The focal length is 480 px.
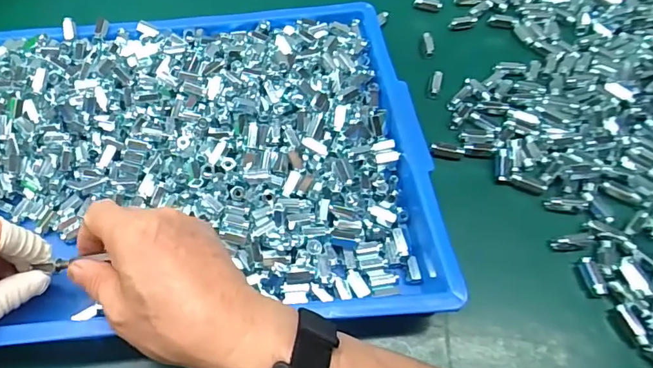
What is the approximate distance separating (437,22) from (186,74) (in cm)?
27.6

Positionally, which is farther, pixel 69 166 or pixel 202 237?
pixel 69 166

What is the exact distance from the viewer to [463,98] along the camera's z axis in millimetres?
478

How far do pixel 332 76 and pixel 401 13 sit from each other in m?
0.158

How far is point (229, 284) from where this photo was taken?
0.925ft

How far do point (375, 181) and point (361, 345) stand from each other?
5.57 inches

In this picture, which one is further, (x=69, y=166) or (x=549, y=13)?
(x=549, y=13)

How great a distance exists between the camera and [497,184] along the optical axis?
44.6 centimetres

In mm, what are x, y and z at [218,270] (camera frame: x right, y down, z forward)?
(-66, 51, 286)

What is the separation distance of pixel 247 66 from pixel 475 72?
226 millimetres

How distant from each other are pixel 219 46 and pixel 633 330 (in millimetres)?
382

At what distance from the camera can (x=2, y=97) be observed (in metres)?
0.367

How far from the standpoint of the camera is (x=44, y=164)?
374 millimetres

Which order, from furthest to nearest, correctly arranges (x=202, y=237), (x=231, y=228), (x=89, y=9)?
(x=89, y=9)
(x=231, y=228)
(x=202, y=237)

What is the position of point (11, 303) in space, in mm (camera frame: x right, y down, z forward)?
(-208, 80, 293)

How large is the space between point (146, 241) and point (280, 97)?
0.188 m

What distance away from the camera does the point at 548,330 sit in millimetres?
397

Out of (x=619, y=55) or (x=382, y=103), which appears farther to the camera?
(x=619, y=55)

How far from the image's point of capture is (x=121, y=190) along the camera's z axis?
377 mm

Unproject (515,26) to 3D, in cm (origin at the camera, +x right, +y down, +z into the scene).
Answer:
(19.1, -16.5, 53.3)

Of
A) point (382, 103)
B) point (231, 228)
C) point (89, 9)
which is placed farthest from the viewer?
point (89, 9)

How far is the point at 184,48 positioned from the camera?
0.416 meters

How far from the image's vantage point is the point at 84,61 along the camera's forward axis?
392 millimetres
